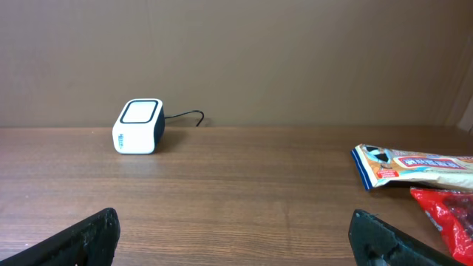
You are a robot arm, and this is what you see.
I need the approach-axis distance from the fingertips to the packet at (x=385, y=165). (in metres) 0.273
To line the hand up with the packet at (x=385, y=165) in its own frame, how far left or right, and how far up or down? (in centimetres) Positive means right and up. (25.3, -14.6)
